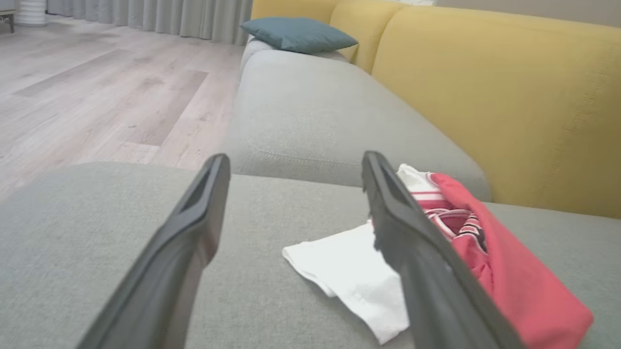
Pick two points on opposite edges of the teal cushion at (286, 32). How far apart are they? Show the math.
Physical size ≈ 64.5 cm
Opposite edges: (240, 27), (357, 42)
Apparent size = √((357 − 240)² + (42 − 27)²) = 118 px
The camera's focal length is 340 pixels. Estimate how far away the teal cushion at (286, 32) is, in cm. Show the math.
Depth = focal length × physical size / apparent size = 340 × 64.5 / 118 = 185.8 cm
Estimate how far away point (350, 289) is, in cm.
27.5
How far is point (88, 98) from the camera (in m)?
1.57
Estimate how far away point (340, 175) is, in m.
0.65
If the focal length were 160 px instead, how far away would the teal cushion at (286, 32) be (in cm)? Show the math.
Depth = focal length × physical size / apparent size = 160 × 64.5 / 118 = 87.5 cm
